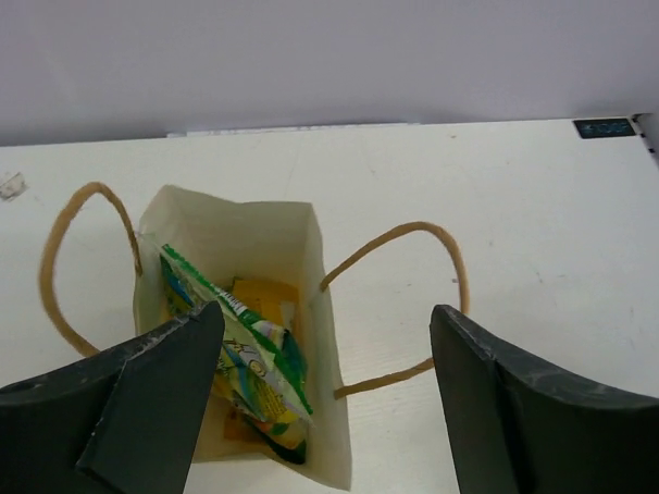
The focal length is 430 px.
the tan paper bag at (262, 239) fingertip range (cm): 13.5
